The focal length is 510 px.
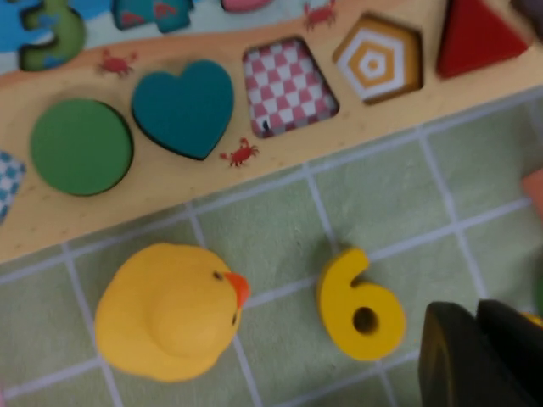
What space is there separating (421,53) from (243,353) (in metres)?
0.149

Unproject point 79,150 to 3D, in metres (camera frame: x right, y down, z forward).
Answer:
(-0.074, -0.022, 0.199)

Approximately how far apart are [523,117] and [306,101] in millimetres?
97

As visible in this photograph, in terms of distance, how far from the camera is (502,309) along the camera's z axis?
108 mm

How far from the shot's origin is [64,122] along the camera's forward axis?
0.199m

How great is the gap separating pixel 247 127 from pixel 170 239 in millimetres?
56

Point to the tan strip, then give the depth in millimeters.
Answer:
(169, 183), 207 millimeters

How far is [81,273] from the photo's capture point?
8.01 inches

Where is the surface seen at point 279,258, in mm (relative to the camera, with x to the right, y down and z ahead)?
(3, 21, 212)

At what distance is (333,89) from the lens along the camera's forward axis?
8.74 inches

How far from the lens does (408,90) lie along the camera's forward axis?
0.741ft

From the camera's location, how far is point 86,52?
210mm

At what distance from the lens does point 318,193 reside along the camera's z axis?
0.711ft

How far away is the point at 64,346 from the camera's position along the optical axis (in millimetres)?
200

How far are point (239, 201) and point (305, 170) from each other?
3.1 cm
